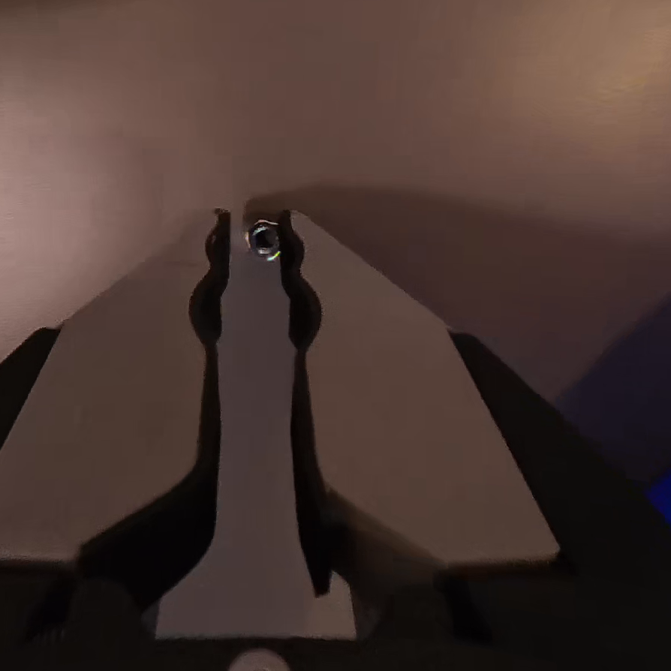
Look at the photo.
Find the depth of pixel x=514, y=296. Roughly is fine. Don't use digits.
sixteen centimetres
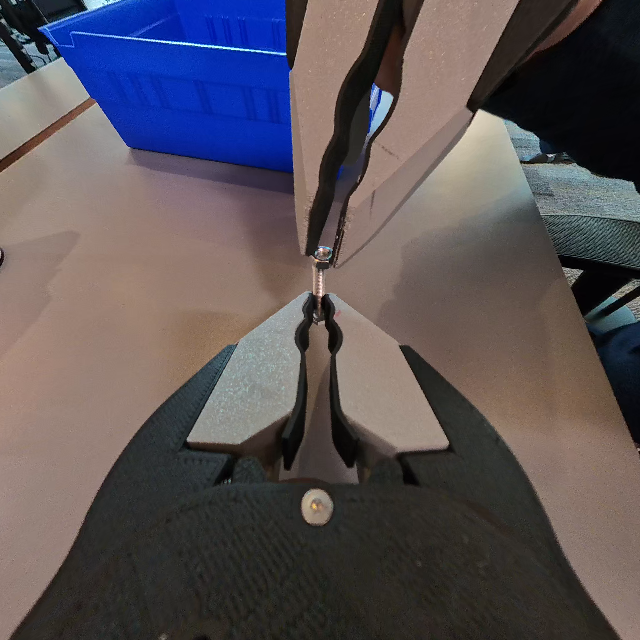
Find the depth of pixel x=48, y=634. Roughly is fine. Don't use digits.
four centimetres
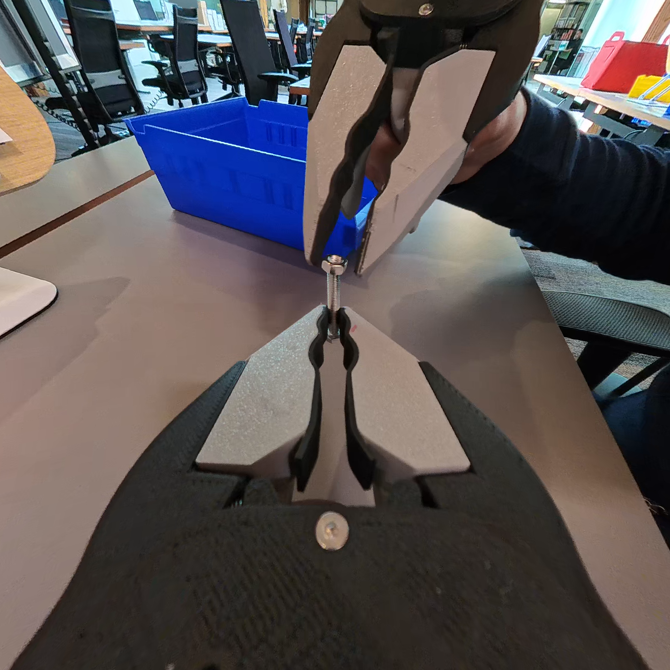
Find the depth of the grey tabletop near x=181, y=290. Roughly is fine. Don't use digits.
twenty-eight centimetres
